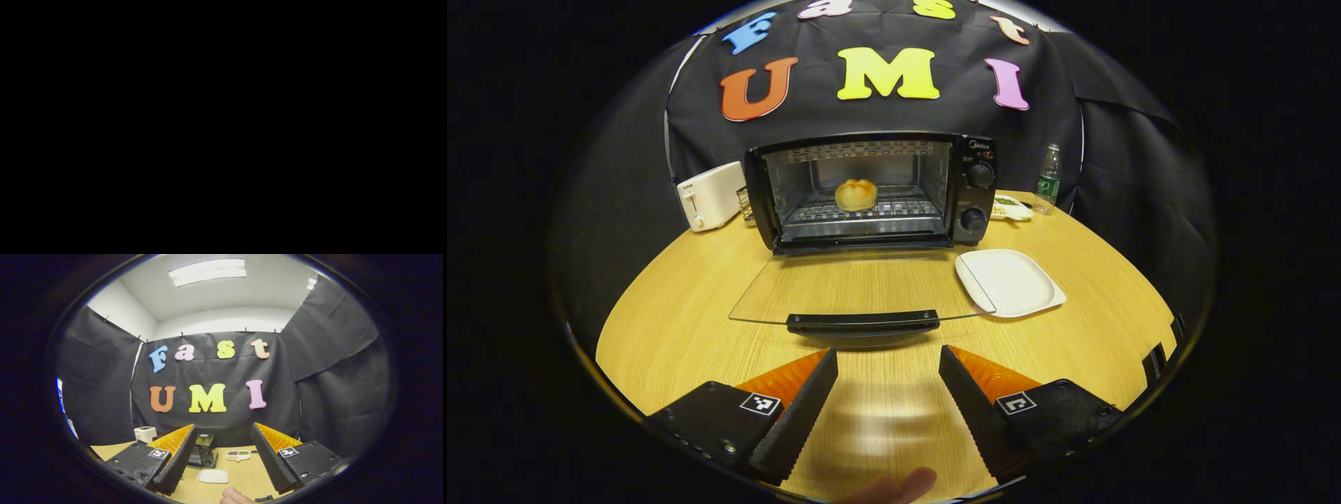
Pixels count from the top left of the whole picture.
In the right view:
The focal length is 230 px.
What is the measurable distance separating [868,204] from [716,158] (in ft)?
2.241

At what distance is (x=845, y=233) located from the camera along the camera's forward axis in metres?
0.320

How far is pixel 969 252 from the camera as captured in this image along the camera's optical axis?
33.3 cm

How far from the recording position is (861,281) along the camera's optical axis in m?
0.284

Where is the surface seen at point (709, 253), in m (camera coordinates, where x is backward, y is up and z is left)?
(-0.342, 0.006, 0.367)

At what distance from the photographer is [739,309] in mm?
231

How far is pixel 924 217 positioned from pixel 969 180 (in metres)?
0.090

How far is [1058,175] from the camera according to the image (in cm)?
38.9

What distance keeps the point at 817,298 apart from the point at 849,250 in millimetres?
107

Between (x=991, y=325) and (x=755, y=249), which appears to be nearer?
(x=991, y=325)

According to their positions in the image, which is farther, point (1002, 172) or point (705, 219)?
point (1002, 172)

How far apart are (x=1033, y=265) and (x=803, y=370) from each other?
1.033 feet

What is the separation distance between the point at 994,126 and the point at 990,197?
22.38 inches

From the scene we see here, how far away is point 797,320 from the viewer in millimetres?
174

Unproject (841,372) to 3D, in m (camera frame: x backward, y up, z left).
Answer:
(-0.173, -0.119, 0.045)

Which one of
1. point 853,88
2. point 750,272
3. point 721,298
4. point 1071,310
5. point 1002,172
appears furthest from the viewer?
point 1002,172

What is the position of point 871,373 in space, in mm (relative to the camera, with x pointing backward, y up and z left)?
(-174, -118, 17)

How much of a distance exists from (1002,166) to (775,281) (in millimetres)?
805

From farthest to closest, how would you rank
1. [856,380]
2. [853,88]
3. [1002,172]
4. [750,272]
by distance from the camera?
[1002,172] → [853,88] → [750,272] → [856,380]

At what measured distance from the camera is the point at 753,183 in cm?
24.1

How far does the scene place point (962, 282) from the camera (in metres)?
0.266

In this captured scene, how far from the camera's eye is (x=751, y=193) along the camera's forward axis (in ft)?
0.818

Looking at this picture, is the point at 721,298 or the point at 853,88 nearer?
the point at 721,298
